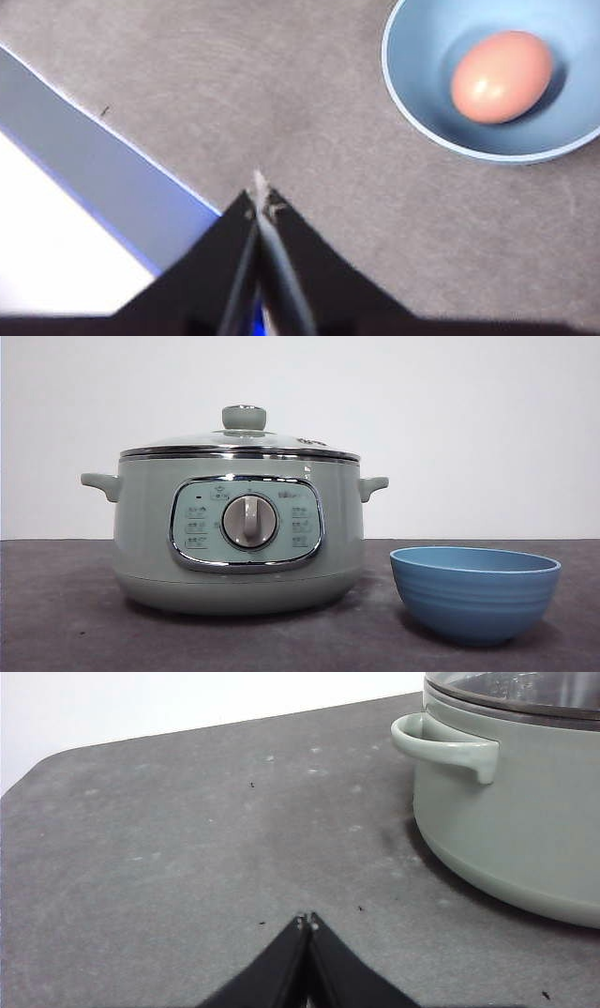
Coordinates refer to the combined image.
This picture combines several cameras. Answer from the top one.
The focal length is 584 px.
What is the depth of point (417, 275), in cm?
31.7
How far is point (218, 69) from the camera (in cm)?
41.3
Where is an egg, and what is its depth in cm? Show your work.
Pixel: (500, 77)
Edge pixels: (501, 32), (501, 122)
Size in the image = 122 - 32 = 90 px
Physical size ≈ 4.9 cm
Depth = focal length · physical size / size in the image = 584 · 4.9 / 90 = 31.8 cm
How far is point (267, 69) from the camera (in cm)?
40.0
